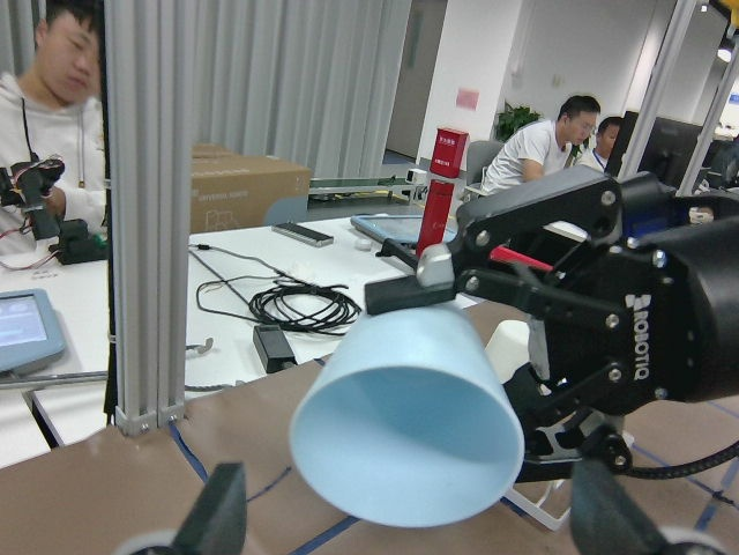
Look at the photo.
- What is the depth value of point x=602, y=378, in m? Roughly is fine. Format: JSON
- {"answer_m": 0.23}
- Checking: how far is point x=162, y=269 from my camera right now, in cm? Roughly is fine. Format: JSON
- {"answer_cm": 50}
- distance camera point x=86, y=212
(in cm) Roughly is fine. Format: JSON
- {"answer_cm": 128}
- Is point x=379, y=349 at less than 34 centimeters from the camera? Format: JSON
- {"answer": true}
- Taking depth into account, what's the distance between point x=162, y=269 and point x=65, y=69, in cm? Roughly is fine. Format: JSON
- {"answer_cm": 109}
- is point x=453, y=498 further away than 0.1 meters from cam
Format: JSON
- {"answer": true}
